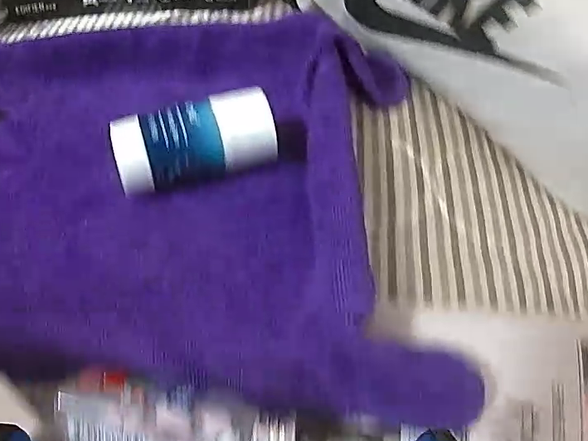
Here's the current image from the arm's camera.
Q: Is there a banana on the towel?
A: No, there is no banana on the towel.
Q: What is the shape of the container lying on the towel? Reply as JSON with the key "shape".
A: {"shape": "cylinder"}
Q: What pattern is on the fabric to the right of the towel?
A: It has brown and cream stripes.
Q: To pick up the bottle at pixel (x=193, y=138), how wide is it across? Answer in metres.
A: 0.038 metres, roughly.
